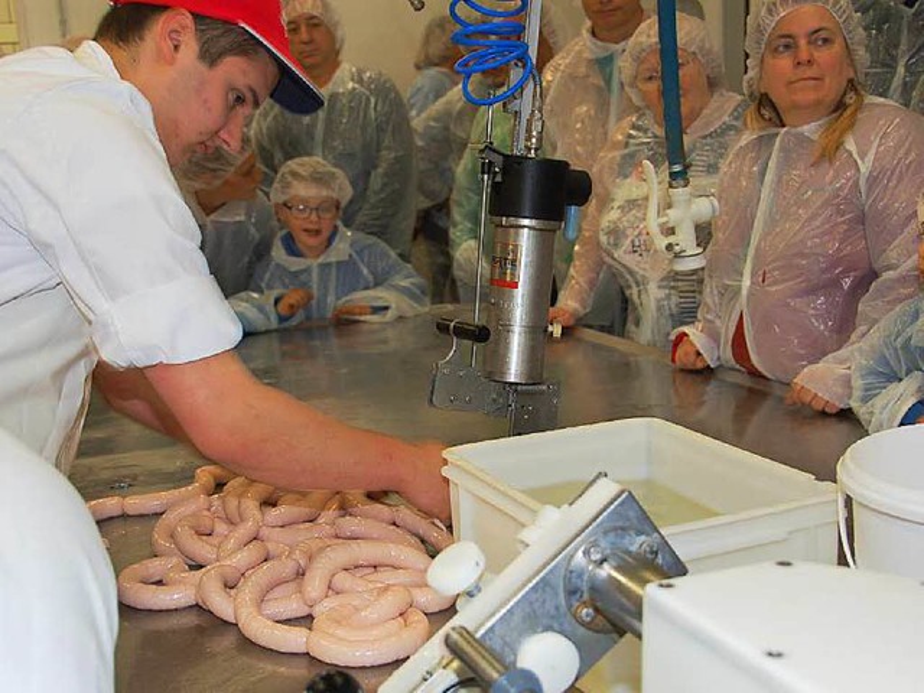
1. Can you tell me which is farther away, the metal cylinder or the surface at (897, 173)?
the surface at (897, 173)
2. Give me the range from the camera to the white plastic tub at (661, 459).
approximately 191 cm
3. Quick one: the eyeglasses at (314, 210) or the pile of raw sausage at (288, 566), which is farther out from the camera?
the eyeglasses
